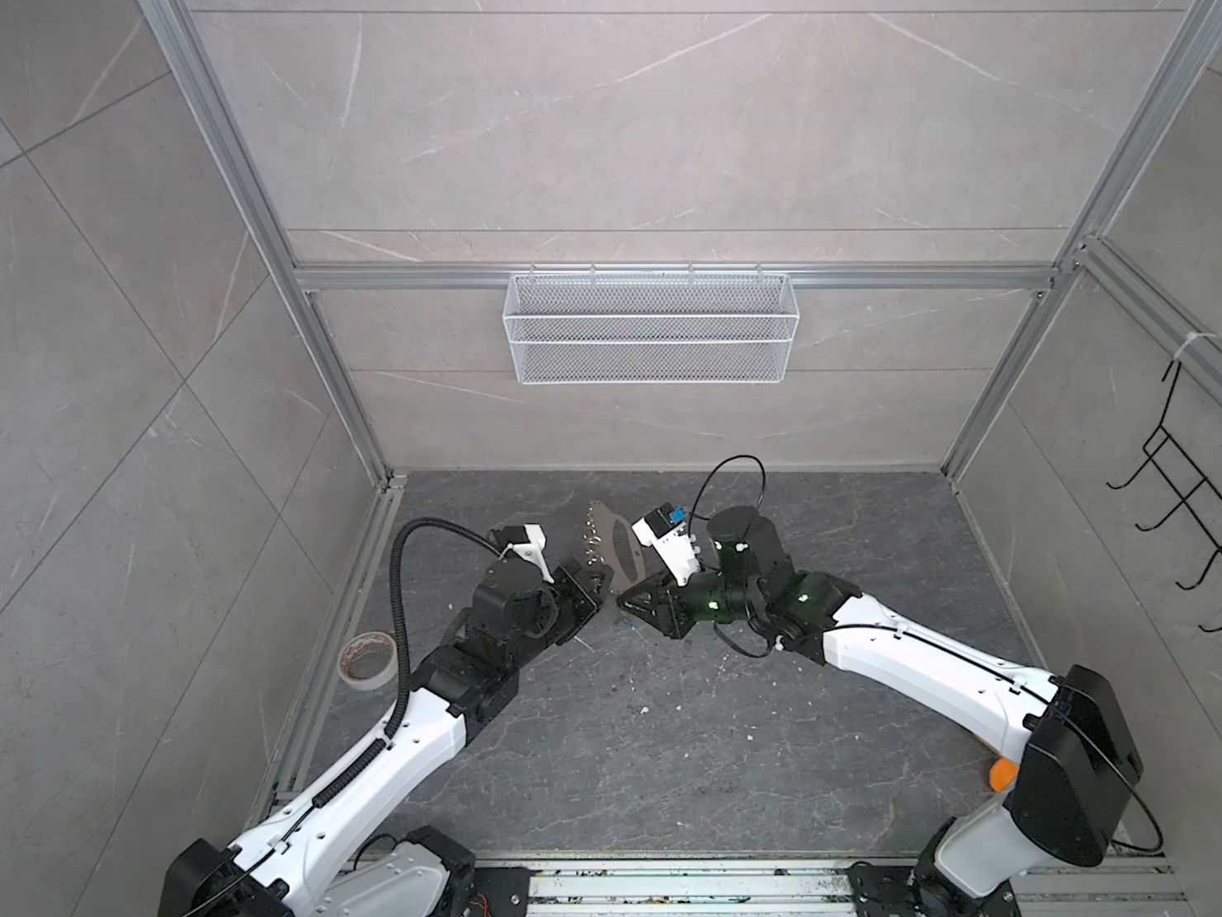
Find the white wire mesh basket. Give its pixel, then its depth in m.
(711, 334), 0.897 m
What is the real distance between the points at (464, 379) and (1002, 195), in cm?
89.5
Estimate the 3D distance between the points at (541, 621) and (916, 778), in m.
0.606
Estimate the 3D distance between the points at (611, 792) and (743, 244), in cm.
82.3
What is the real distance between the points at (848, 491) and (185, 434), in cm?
108.1
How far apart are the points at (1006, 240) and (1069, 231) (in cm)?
8.4
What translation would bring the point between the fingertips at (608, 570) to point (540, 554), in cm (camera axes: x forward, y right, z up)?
-6.2, -7.8, 2.4
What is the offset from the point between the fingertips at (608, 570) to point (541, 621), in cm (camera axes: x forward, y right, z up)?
-16.2, -6.0, -3.9
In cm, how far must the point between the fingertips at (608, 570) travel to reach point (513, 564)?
19.6
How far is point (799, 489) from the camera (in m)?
1.207
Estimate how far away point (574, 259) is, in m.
0.925
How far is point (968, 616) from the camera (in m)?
1.022
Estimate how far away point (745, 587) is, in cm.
61.4
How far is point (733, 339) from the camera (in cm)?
89.7
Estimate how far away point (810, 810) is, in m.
0.825
